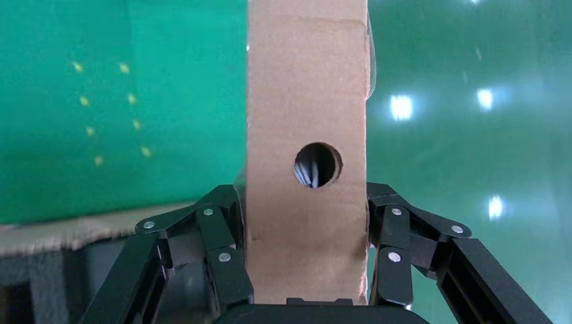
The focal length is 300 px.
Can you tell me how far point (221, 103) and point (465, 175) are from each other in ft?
2.161

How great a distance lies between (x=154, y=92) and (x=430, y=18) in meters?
0.694

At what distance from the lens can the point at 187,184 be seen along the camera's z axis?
1.875 feet

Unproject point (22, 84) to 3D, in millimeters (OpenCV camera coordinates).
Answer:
(-447, -136, 491)

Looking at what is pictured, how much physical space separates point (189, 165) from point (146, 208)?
0.112m

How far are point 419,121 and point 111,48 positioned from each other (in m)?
0.697

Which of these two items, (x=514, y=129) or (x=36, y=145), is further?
(x=514, y=129)

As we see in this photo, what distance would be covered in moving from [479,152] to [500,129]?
0.100 m

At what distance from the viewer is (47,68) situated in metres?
0.503

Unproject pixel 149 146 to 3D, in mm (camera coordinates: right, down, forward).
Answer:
(-261, -36, 551)

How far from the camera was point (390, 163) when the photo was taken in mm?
716

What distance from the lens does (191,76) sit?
1.903ft

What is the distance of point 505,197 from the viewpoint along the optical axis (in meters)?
0.829

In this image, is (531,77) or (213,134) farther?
(531,77)

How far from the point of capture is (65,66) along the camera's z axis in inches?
20.17

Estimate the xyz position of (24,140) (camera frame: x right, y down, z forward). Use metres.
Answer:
(-0.443, -0.042, 0.490)

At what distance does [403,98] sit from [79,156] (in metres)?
0.705

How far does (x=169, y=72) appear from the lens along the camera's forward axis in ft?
1.864

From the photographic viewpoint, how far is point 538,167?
86.7 centimetres

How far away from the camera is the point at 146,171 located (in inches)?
21.61

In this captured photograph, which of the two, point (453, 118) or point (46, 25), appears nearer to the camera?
point (46, 25)
